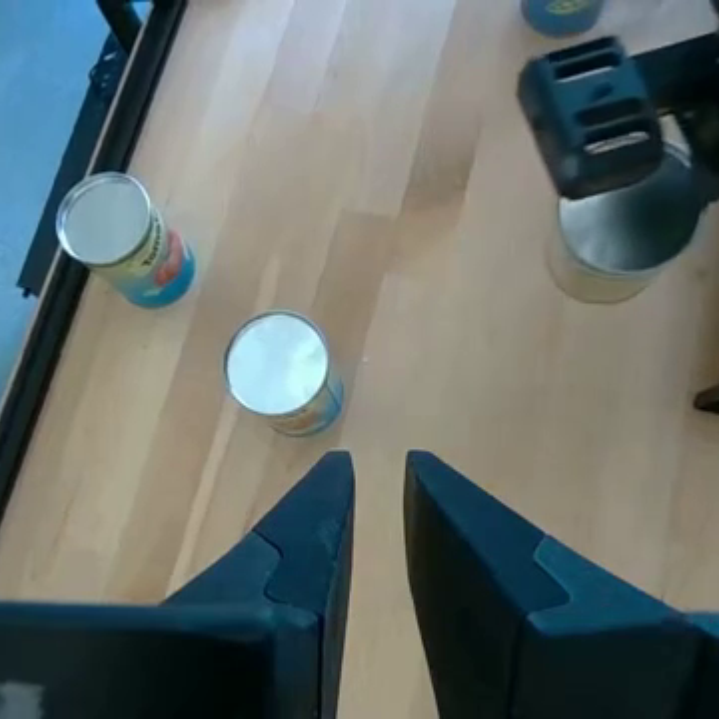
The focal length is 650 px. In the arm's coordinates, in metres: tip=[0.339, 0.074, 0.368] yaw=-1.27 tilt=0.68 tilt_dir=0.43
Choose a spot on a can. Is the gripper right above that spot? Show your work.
Can: at (116, 236)
Where the gripper would land: (386, 562)
Offset right in the image ≈ -0.176 m
Offset up in the image ≈ 0.212 m
Image right, in the arm's axes = (cos(yaw), sin(yaw)) = (cos(-1.27), sin(-1.27)) = (0.296, -0.955)
Image up, in the arm's axes = (-sin(yaw), cos(yaw)) = (0.955, 0.296)
Move = offset right × image right + offset up × image up = -0.176 × (0.296, -0.955) + 0.212 × (0.955, 0.296) = (0.150, 0.231) m
Goal = tip + move = (0.339, 0.074) + (0.150, 0.231) = (0.489, 0.305) m
Length of the move = √(0.150² + 0.231²) = 0.275 m
Lined up (within 0.02 m)? 0.275 ≥ 0.02, so no
